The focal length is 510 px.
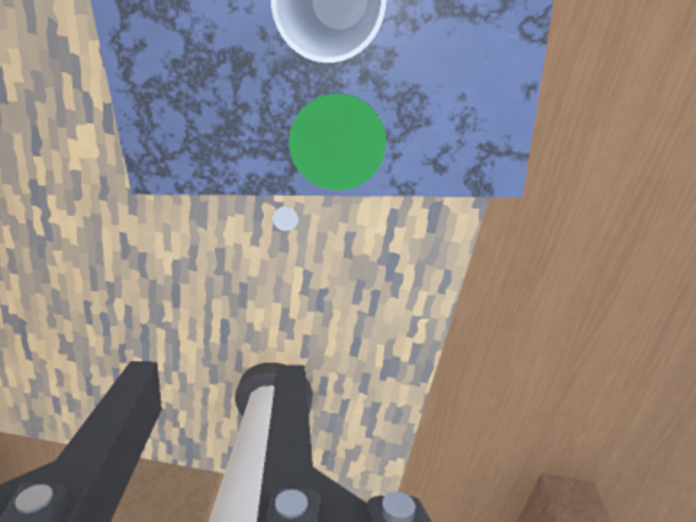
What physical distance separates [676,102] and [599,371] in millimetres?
850

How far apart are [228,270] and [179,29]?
0.767ft

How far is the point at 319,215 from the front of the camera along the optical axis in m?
0.503

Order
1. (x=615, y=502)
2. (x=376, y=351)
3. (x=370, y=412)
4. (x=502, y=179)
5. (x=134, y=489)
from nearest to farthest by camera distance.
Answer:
(x=502, y=179) → (x=376, y=351) → (x=370, y=412) → (x=134, y=489) → (x=615, y=502)

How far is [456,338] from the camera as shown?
1691mm

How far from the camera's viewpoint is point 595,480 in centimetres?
194.4

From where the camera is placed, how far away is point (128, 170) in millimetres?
490

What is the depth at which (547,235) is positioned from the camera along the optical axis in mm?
1508

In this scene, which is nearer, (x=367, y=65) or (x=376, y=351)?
(x=367, y=65)

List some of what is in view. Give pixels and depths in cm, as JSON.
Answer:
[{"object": "coin", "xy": [284, 218], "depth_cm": 50.4}, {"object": "coaster", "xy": [337, 141], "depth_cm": 46.2}]

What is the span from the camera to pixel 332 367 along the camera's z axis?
1.932ft

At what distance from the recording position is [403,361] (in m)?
0.579

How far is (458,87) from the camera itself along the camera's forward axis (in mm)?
440

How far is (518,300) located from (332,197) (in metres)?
1.254

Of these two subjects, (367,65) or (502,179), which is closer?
(367,65)

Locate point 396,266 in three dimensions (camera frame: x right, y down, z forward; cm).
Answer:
(4.9, 0.5, 52.4)

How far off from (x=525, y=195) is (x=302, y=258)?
1.089 m

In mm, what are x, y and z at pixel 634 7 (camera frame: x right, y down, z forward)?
(663, -587, 1234)
